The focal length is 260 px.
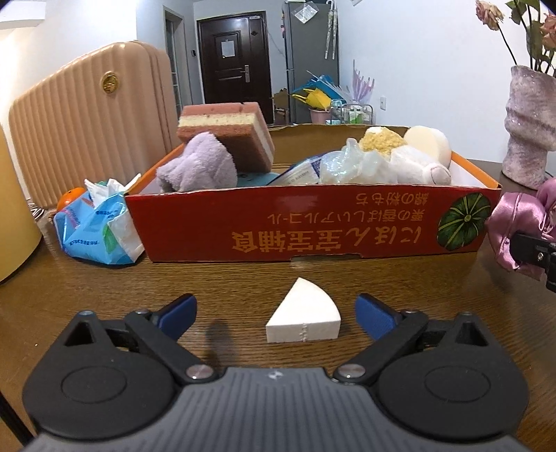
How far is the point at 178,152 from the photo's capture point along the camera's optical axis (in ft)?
0.92

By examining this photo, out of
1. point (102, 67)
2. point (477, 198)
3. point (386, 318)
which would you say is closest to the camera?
point (386, 318)

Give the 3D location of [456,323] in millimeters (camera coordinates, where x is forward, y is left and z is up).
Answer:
(76, -67, -34)

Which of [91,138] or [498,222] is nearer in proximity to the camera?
[498,222]

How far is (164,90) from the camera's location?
328 mm

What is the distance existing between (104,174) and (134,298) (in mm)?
231

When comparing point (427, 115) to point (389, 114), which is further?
point (389, 114)

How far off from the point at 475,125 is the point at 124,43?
41.20 inches

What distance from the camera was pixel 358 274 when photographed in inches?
7.71

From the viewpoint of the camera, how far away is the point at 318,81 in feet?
6.84

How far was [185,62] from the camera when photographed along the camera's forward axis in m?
2.99

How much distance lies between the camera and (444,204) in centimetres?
17.3

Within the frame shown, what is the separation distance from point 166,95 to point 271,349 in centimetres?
38.5

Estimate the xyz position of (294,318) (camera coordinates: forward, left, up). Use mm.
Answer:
(143, -10, -49)

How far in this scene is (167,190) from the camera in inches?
7.44

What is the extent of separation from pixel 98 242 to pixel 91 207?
70 millimetres

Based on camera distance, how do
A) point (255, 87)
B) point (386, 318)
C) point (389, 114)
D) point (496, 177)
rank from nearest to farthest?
point (386, 318)
point (496, 177)
point (389, 114)
point (255, 87)

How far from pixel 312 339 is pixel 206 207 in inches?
4.52

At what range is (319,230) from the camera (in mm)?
191

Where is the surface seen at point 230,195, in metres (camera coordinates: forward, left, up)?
(0.174, 0.032, 0.025)

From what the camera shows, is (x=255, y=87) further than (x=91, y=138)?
Yes

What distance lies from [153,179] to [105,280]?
10.7cm

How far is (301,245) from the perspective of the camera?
0.20 meters
